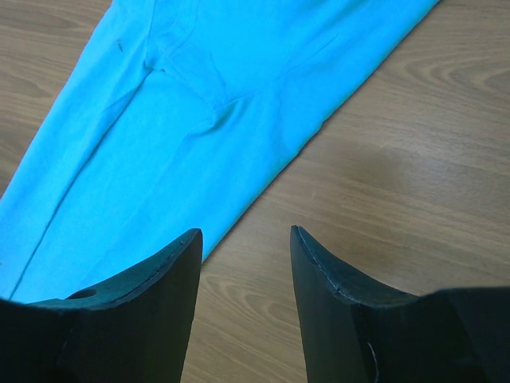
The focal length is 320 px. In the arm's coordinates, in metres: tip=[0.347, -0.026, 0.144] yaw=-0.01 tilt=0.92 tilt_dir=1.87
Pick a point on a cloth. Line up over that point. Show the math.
Cloth: at (190, 99)
Spot straight below the gripper: (304, 215)
Offset right in the image: about -0.101 m
Offset up in the image: about 0.103 m
Image right, in the arm's axes = (cos(yaw), sin(yaw)) = (cos(-0.01), sin(-0.01)) = (1.000, -0.010)
Image up, in the arm's axes = (-sin(yaw), cos(yaw)) = (0.010, 1.000)
Move = offset right * image right + offset up * image up = -0.101 * (1.000, -0.010) + 0.103 * (0.010, 1.000) = (-0.100, 0.104) m
Goal = tip + move = (0.347, -0.026) + (-0.100, 0.104) = (0.247, 0.078) m
Length of the move = sqrt((-0.100)^2 + 0.104^2) = 0.144 m
Already lined up (within 0.02 m)? 0.144 >= 0.02, so no
